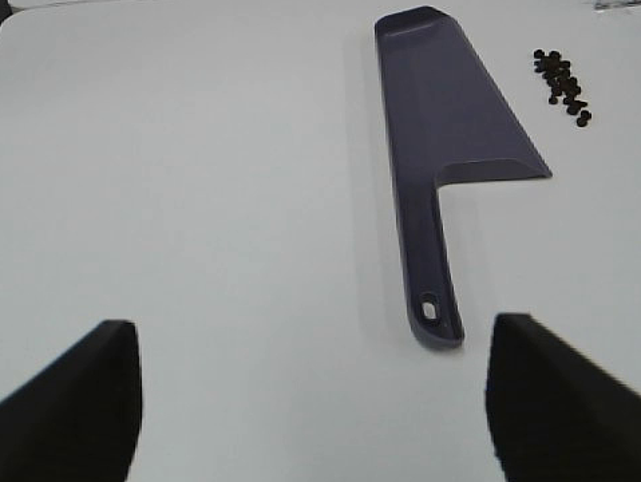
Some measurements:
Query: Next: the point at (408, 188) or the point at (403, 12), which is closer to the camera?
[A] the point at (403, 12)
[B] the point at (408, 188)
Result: [B] the point at (408, 188)
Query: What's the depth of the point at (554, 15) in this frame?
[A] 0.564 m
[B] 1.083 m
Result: [A] 0.564 m
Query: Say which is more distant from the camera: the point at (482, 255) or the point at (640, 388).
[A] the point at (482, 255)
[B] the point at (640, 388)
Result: [A] the point at (482, 255)
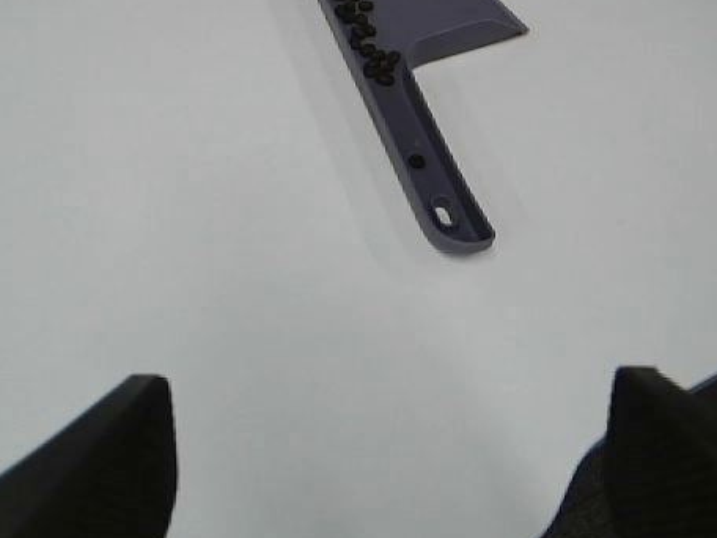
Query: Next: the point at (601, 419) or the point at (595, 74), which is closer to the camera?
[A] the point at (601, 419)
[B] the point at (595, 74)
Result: [A] the point at (601, 419)
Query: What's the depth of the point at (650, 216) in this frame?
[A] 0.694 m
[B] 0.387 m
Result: [B] 0.387 m
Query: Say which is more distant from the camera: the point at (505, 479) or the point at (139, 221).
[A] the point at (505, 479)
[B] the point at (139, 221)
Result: [B] the point at (139, 221)
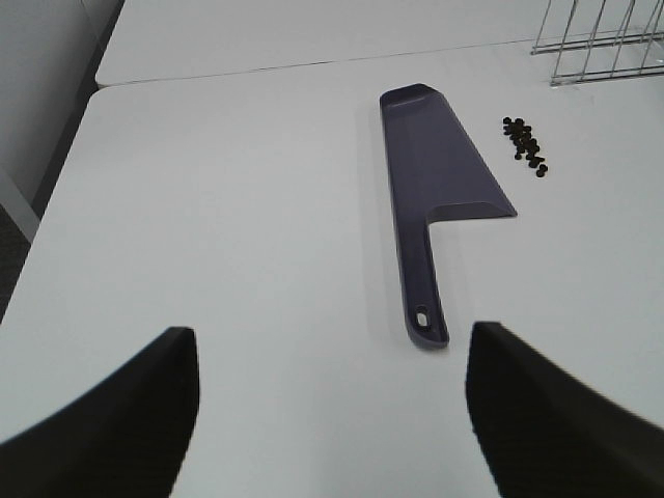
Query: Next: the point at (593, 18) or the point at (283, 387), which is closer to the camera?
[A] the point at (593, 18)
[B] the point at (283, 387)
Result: [B] the point at (283, 387)
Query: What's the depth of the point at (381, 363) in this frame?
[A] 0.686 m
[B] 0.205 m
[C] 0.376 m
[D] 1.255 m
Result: [C] 0.376 m
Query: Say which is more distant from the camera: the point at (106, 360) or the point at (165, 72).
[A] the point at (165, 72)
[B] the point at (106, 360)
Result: [A] the point at (165, 72)
